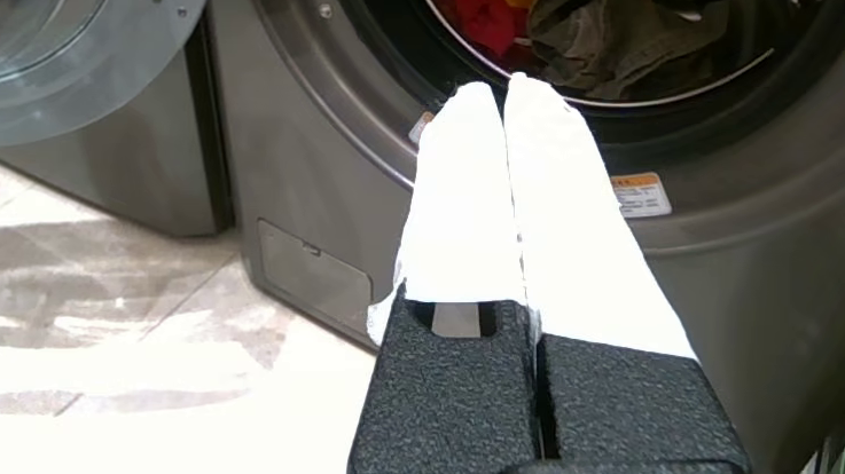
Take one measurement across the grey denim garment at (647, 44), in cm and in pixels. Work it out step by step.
Actual size ~ 21.1 cm
Edge pixels: (534, 2), (710, 68)
Apparent size = sqrt((710 - 534)**2 + (68 - 2)**2) = 188 px
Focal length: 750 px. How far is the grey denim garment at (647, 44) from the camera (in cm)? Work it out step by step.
Distance from the camera = focal length * actual size / apparent size = 750 * 21.1 / 188 = 84.2 cm
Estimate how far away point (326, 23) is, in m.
0.69
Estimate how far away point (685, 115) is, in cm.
61.4
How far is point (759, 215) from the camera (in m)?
0.57
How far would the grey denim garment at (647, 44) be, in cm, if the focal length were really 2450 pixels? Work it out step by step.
Distance from the camera = focal length * actual size / apparent size = 2450 * 21.1 / 188 = 275.0 cm
